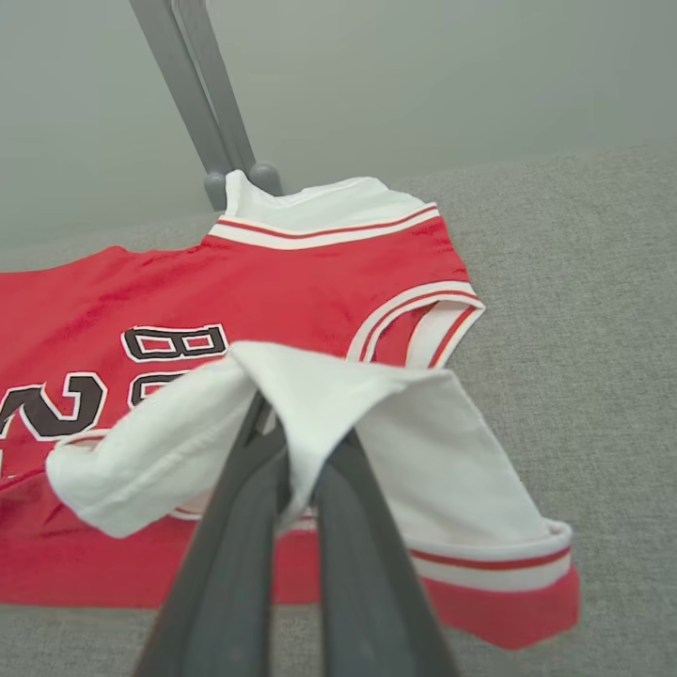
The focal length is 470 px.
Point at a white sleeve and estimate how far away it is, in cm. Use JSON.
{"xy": [336, 396], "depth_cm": 8.9}
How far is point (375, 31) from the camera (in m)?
0.491
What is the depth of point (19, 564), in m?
0.218
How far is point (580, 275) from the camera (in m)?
0.251
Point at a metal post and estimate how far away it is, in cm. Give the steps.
Location: (194, 86)
Edges: (177, 108), (232, 86)
Size in the image = sqrt((232 - 177)^2 + (108 - 86)^2) = 59 px
True size: about 7.6 cm
Depth = focal length * true size / size in the image = 470 * 7.6 / 59 = 60.5 cm
